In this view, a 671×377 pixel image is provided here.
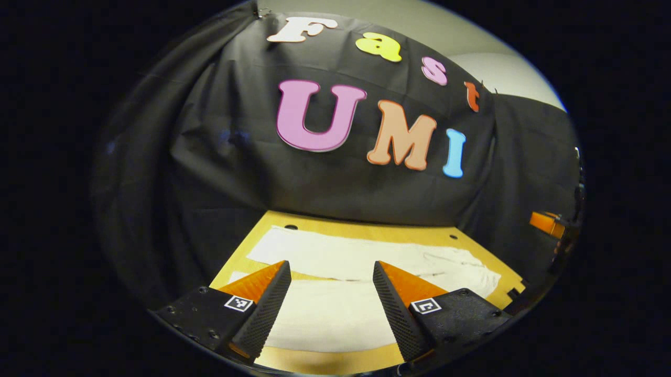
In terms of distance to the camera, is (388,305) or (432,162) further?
(432,162)

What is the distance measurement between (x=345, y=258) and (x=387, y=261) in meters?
0.120

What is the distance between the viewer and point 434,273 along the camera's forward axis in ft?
1.153

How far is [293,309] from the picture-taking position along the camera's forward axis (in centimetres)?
23.3

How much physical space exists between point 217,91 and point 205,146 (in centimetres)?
26.1

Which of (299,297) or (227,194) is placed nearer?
(299,297)

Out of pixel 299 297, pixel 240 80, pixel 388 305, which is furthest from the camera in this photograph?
pixel 240 80

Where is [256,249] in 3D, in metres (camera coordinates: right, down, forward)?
(-0.209, 0.174, 0.388)

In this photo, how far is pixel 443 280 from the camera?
31.6cm

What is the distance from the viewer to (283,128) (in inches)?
20.10

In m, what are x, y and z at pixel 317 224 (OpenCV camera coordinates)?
(-0.062, 0.136, 0.595)

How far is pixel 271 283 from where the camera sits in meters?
0.100

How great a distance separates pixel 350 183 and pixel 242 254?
17.38 inches

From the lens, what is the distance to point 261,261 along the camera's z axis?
1.156ft

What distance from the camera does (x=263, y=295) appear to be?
8.2cm

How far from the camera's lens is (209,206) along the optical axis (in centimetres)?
52.9

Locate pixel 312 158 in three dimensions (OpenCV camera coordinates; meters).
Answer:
(-0.078, -0.128, 0.558)

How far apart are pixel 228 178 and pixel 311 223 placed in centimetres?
36.3

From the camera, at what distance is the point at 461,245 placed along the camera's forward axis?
50.5 cm

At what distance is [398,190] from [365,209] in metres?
0.160

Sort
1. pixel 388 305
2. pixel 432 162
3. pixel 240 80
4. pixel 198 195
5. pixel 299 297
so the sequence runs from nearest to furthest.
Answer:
pixel 388 305, pixel 299 297, pixel 240 80, pixel 198 195, pixel 432 162

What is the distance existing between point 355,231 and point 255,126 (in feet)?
1.819

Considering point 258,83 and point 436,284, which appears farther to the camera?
point 258,83
